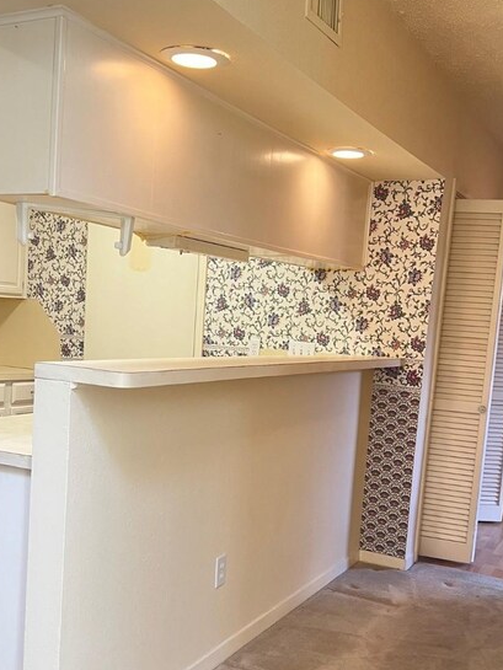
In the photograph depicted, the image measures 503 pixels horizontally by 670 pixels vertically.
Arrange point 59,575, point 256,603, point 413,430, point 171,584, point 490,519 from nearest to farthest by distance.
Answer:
point 59,575 < point 171,584 < point 256,603 < point 413,430 < point 490,519

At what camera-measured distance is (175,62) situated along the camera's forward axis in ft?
7.89

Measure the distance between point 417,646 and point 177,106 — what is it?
230 cm

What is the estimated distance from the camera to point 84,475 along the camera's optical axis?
6.66ft

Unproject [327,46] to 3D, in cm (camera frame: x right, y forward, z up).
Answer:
(24, 258, 93)

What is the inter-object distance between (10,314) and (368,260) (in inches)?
97.7

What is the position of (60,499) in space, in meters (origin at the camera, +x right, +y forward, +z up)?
(-0.51, 1.98, -0.44)

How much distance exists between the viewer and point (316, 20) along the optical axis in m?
2.48

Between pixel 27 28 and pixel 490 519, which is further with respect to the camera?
pixel 490 519

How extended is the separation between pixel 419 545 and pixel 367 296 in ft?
4.82

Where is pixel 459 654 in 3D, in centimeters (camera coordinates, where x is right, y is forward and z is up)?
(85, 305, -130)

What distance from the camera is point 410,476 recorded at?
407 cm

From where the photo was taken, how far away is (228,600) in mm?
2839

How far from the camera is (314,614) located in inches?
132

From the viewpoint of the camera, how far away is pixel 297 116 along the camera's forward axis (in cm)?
293

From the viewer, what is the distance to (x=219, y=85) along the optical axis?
8.63 ft

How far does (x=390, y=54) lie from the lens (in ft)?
10.5

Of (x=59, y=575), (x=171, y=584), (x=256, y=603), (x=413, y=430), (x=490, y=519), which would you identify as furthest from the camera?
(x=490, y=519)

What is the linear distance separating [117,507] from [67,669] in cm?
46

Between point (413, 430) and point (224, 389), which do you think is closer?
point (224, 389)

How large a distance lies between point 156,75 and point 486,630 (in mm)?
2667

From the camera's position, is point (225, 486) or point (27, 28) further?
point (225, 486)

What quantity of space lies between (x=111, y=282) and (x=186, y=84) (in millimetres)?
2169
